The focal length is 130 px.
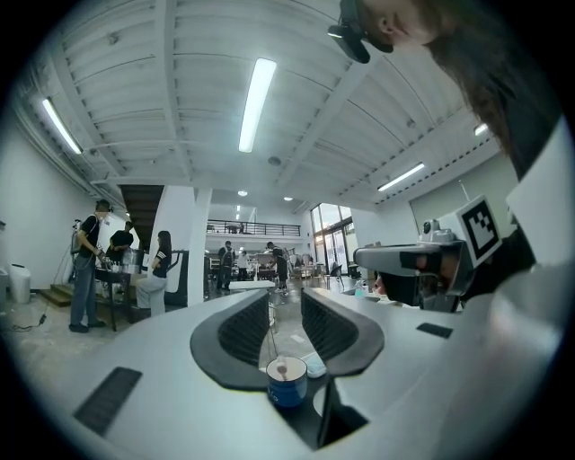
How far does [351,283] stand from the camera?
397.0 cm

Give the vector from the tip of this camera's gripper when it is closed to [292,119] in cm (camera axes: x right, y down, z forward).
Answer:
(8.3, -149.8, 143.8)

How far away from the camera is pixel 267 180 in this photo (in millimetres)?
2860

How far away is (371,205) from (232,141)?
4648mm

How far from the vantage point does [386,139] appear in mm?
1768

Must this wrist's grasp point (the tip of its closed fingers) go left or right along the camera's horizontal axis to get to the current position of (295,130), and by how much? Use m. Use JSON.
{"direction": "right", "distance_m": 0.129}

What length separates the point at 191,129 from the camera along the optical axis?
146.0cm

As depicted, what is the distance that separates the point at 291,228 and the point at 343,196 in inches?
122.00

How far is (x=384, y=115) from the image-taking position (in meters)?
1.359

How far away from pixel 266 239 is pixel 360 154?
192.77 inches

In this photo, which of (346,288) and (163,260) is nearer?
(163,260)

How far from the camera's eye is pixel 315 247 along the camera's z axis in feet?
20.560

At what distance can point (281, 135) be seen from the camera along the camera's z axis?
1.805 metres

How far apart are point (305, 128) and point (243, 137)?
921mm

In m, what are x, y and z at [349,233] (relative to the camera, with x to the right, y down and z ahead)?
(2.865, 0.330, 5.694)

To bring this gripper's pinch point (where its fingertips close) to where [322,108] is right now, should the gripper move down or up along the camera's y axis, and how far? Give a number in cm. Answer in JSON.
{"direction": "up", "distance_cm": 156.2}

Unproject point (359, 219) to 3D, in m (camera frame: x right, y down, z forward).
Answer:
(2.956, -0.244, 4.998)

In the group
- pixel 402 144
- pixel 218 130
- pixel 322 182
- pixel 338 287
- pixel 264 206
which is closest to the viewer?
pixel 218 130

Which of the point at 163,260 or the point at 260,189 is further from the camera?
the point at 260,189

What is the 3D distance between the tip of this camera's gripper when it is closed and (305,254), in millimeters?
6213

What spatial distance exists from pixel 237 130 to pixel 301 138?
0.963 m

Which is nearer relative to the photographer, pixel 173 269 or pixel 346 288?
pixel 173 269

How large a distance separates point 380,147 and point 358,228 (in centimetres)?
364.2

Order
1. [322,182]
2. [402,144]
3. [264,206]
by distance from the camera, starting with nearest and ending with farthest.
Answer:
[402,144] → [322,182] → [264,206]

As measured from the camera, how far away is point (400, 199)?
355.5 centimetres

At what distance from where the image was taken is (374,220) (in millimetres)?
4425

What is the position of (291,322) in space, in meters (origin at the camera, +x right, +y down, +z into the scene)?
(0.101, 1.694, 2.052)
